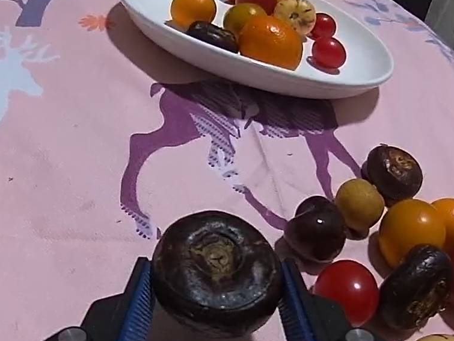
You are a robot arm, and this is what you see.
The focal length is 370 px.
For the pink deer-print cloth located at (x=27, y=146) versus the dark fruit located at (x=218, y=279), closer to the camera is the dark fruit.
Side to side, the width of the dark fruit located at (x=218, y=279) is about 4.1 cm.
The camera sees the red tomato located at (x=345, y=281) at a depth of 13.9 cm.
